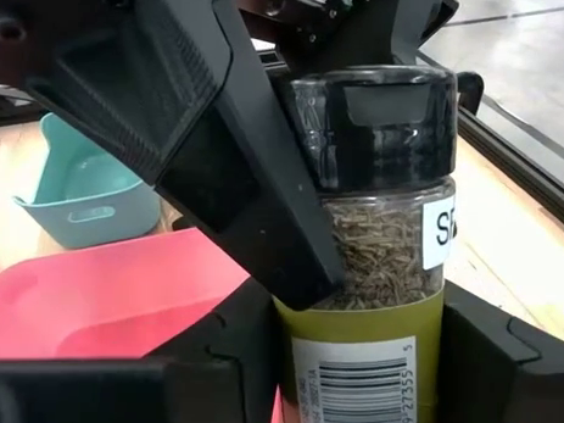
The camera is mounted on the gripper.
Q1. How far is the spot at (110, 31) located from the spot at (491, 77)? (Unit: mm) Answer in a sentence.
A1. In the real scene, the spot at (110, 31) and the spot at (491, 77) are separated by 3031 millimeters, point to point.

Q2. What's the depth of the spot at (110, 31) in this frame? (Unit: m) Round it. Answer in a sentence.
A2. Seen from the camera, the spot at (110, 31) lies at a depth of 0.08 meters.

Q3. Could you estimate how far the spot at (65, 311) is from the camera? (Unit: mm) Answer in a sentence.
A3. Seen from the camera, the spot at (65, 311) lies at a depth of 278 millimeters.

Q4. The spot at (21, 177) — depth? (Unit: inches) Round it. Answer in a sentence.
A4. Along the camera's viewing axis, the spot at (21, 177) is 17 inches out.

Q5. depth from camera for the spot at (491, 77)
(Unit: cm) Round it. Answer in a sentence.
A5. In this image, the depth of the spot at (491, 77) is roughly 259 centimeters.

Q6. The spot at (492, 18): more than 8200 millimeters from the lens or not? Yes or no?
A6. No

